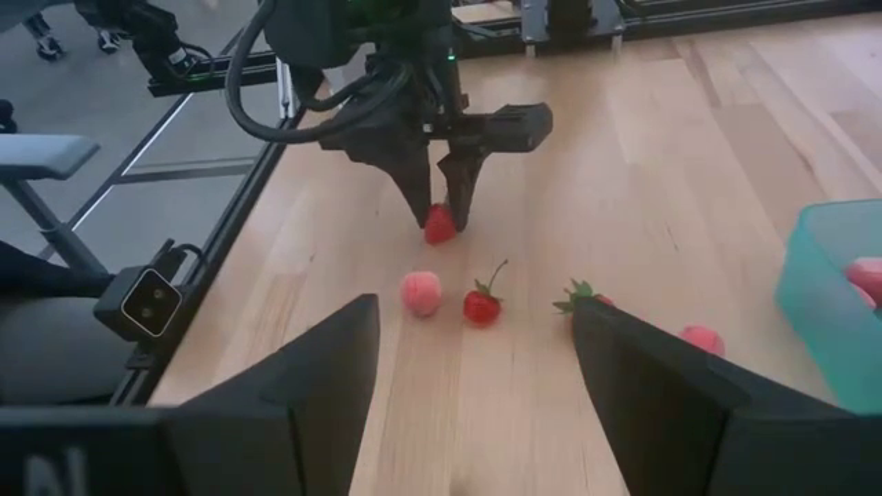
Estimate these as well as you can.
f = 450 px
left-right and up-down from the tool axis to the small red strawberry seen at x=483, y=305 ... 0.02 meters to the right, 0.10 meters down
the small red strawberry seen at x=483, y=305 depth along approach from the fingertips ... 0.19 meters
